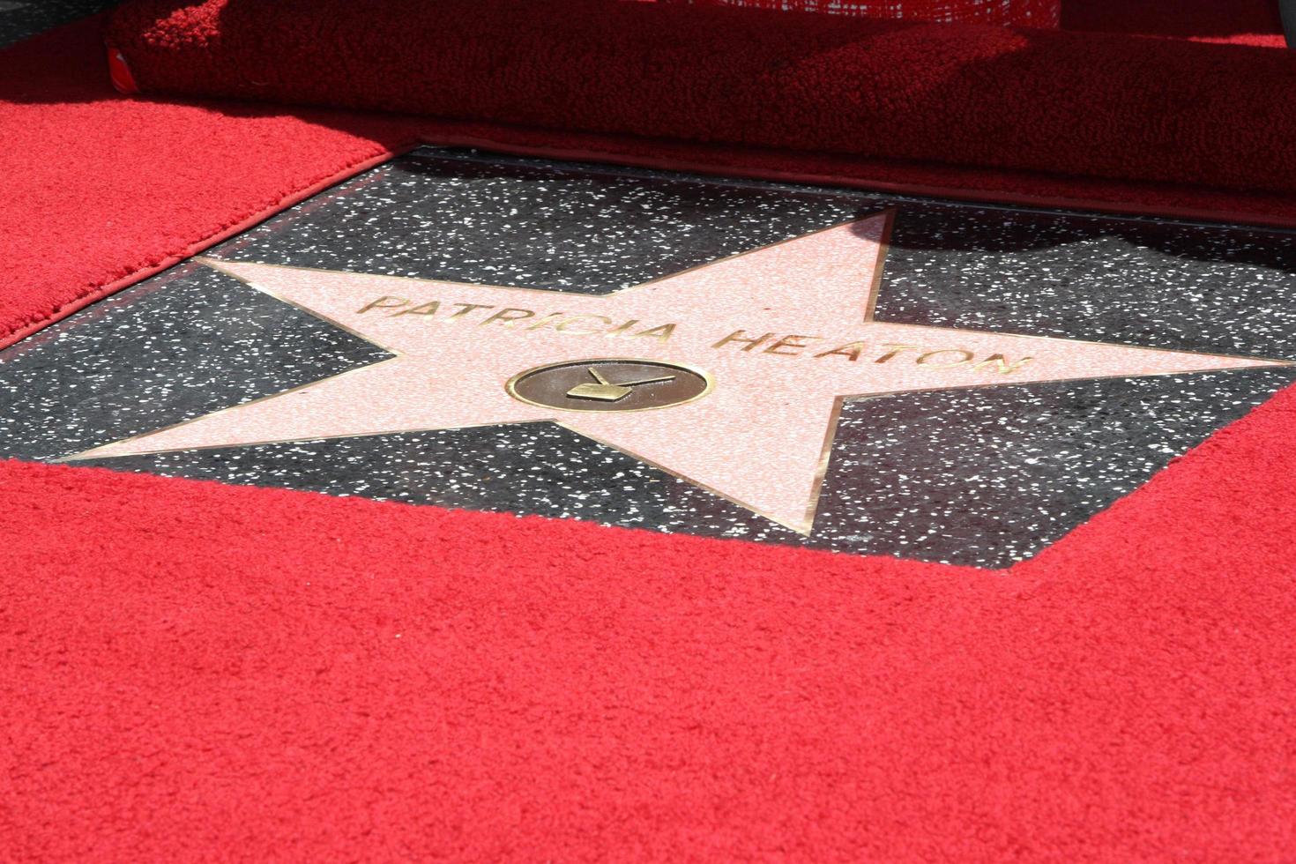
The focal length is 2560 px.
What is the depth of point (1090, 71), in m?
2.115
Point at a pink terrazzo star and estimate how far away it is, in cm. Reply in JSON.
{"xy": [689, 322], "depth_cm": 182.8}
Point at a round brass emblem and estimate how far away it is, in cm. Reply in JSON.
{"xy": [609, 385], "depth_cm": 171.5}
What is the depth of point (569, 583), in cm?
146.0
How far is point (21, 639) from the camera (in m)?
1.422
